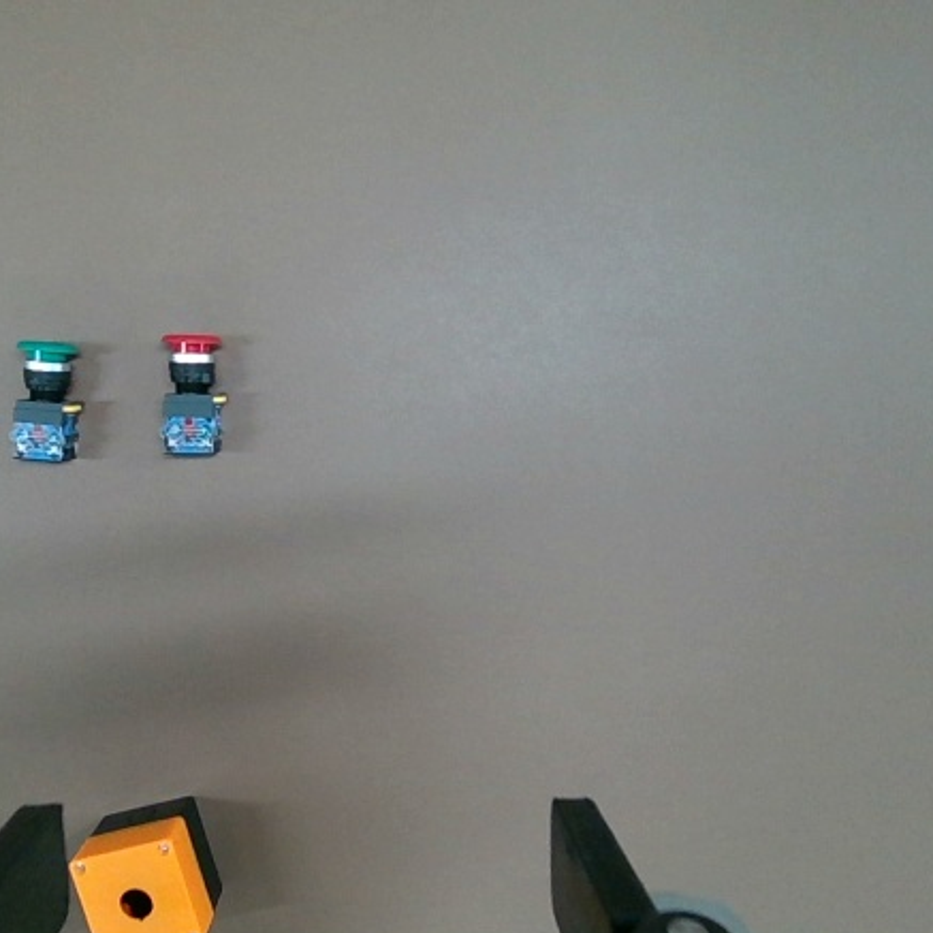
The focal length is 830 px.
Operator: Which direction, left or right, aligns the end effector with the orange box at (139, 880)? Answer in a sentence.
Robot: The answer is left.
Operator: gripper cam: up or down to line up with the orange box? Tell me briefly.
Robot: Looks like down.
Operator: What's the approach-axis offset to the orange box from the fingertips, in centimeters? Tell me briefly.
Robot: Still 35.5 cm.
